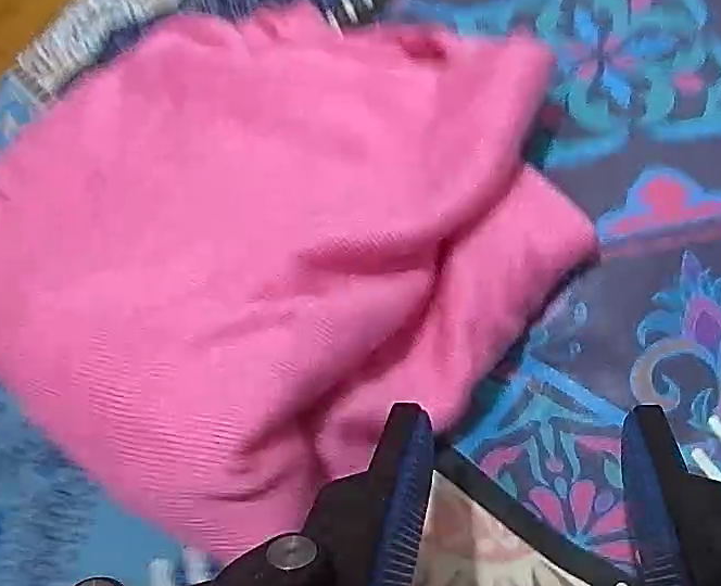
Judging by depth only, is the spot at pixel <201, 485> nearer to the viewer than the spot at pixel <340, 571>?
no
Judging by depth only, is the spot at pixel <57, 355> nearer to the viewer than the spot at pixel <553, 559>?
no
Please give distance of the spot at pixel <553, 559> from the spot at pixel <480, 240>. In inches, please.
About 3.0in apart.
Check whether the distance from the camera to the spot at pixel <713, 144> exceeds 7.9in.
no
